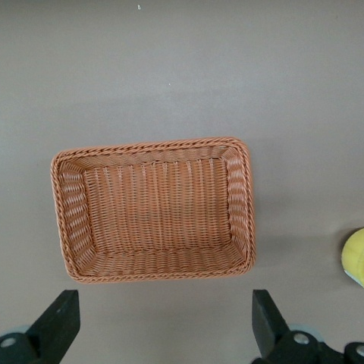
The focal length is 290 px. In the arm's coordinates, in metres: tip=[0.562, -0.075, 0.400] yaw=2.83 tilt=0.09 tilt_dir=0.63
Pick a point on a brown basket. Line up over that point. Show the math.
Brown basket: at (247, 197)
Going straight down, the gripper lands at: (190, 184)
Offset right in the image: about 0.098 m
Offset up in the image: about -0.015 m
Image right, in the arm's axes = (cos(yaw), sin(yaw)) = (cos(2.83), sin(2.83)) = (-0.952, 0.307)
Image up, in the arm's axes = (-sin(yaw), cos(yaw)) = (-0.307, -0.952)
Move = offset right * image right + offset up * image up = 0.098 * (-0.952, 0.307) + (-0.015) * (-0.307, -0.952) = (-0.089, 0.044) m
New position = tip + move = (0.562, -0.075) + (-0.089, 0.044) = (0.473, -0.031) m
Length of the move = sqrt((-0.089)^2 + 0.044^2) = 0.099 m
Lined up before moving (within 0.02 m)? 0.099 >= 0.02, so no
